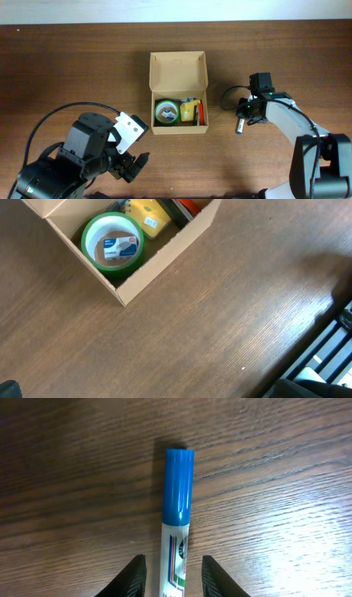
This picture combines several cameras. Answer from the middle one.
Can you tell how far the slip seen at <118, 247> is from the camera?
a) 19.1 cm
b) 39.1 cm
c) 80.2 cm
b
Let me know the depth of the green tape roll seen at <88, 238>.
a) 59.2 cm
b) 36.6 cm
b
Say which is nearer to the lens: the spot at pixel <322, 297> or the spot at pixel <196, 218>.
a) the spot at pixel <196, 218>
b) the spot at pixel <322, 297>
a
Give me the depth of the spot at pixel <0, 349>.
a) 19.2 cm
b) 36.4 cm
b
